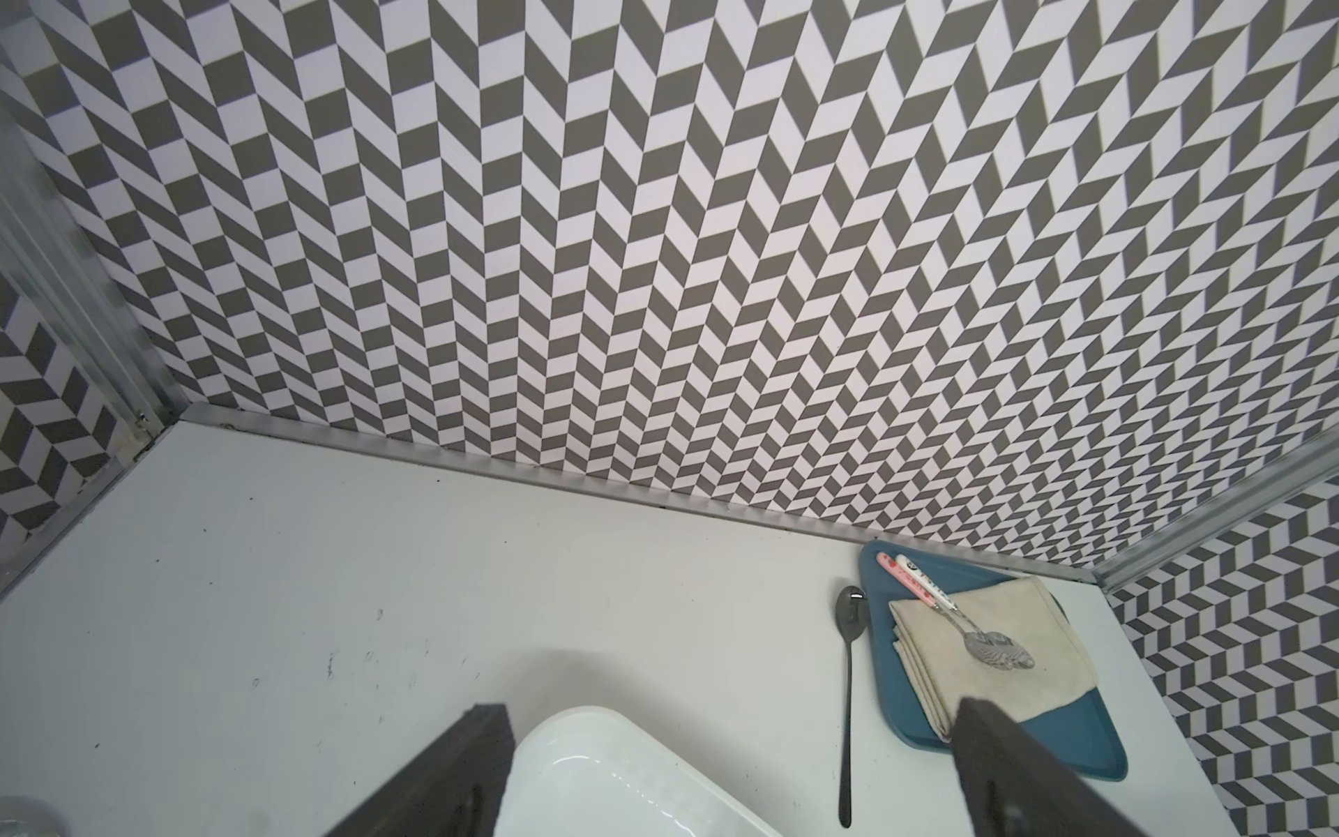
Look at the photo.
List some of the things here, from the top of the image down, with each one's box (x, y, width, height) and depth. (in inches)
1. blue tray: [858, 541, 270, 240]; 20.8 in
2. beige cloth: [889, 577, 208, 164]; 19.5 in
3. silver spoon: [835, 585, 34, 243]; 20.0 in
4. white plastic tray: [496, 707, 284, 130]; 14.3 in

